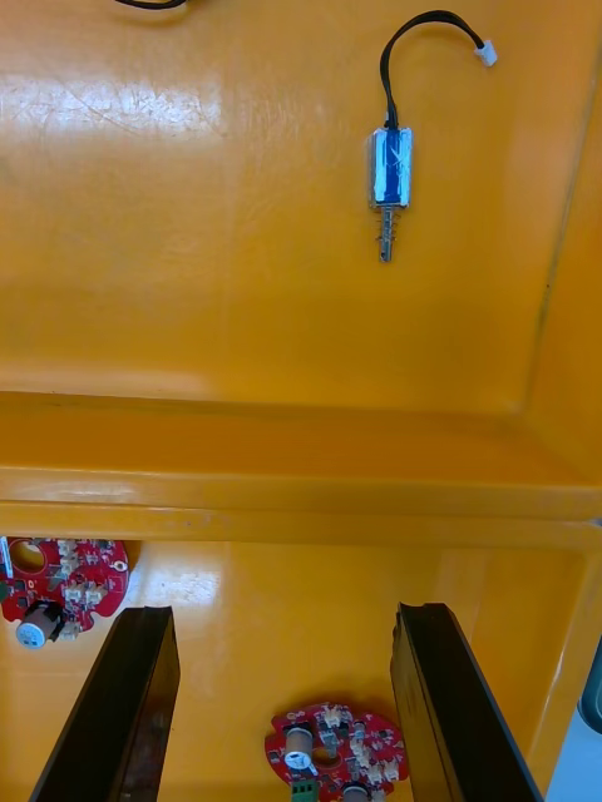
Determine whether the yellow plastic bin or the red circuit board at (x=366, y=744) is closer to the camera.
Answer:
yellow plastic bin
